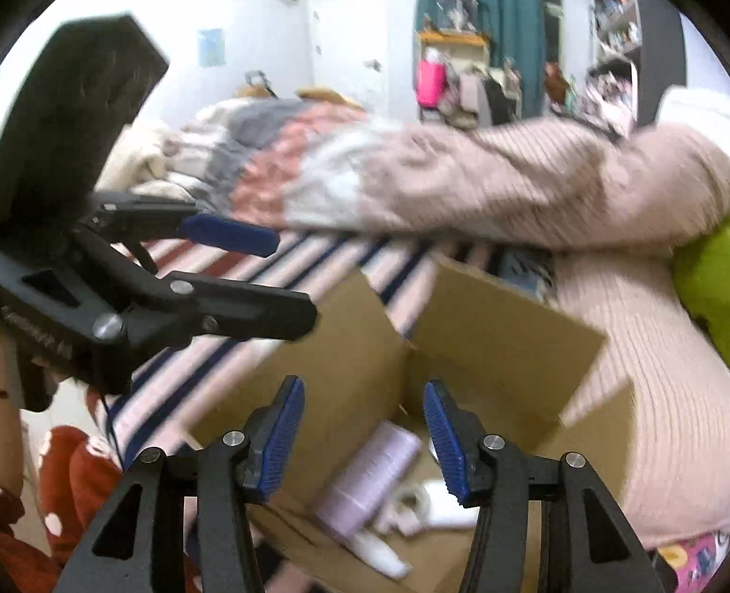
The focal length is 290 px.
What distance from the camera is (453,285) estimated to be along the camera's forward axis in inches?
7.30

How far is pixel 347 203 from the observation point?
1.651ft

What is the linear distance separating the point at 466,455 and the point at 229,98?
117.03 inches

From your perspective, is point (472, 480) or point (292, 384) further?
point (292, 384)

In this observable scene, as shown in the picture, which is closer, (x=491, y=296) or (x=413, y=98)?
(x=491, y=296)

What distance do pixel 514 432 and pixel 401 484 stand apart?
11.0 centimetres

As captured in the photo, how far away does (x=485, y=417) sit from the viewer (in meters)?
0.204

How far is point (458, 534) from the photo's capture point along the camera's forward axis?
0.589 ft

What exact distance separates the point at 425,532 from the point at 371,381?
0.148 metres

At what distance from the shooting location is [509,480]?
57 mm

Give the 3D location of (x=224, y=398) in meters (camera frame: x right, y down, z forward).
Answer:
(-0.070, 0.050, 0.128)

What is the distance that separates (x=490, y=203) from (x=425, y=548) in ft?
1.406

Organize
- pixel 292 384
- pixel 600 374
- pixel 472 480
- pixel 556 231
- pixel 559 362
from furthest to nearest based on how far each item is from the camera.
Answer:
1. pixel 556 231
2. pixel 600 374
3. pixel 559 362
4. pixel 292 384
5. pixel 472 480

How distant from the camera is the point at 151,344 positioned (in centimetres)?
7.3

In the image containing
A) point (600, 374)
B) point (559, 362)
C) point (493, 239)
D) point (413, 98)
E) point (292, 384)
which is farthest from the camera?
point (413, 98)

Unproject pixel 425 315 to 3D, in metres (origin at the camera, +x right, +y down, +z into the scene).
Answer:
(0.042, 0.013, 0.203)

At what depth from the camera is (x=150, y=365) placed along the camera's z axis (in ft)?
1.047

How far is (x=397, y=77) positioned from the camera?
2.354 meters

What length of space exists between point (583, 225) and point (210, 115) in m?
0.938

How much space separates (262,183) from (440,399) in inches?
23.62

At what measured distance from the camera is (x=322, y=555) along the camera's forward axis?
172mm

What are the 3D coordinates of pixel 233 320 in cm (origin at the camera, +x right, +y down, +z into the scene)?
(-4.7, 0.8, 9.6)
